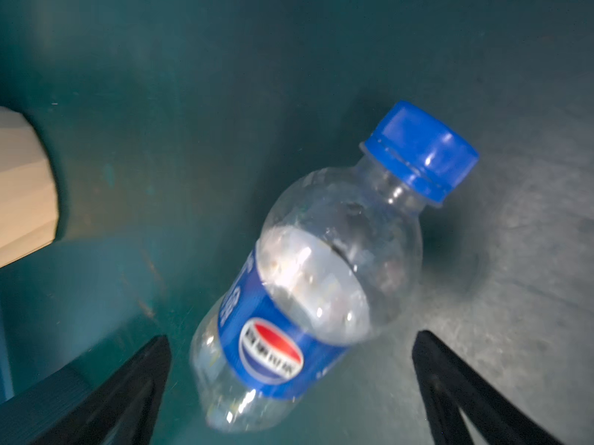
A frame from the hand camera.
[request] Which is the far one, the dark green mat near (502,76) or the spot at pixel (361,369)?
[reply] The spot at pixel (361,369).
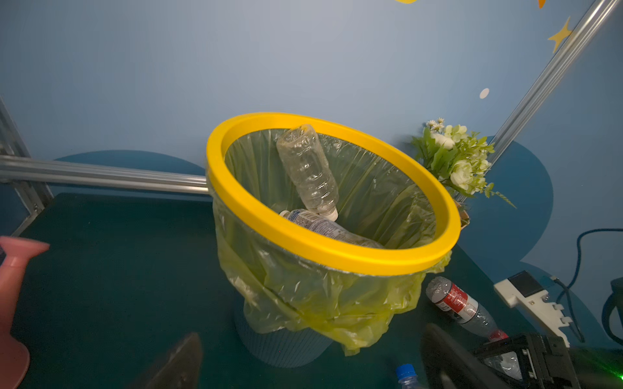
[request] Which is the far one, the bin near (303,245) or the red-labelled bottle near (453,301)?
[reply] The red-labelled bottle.
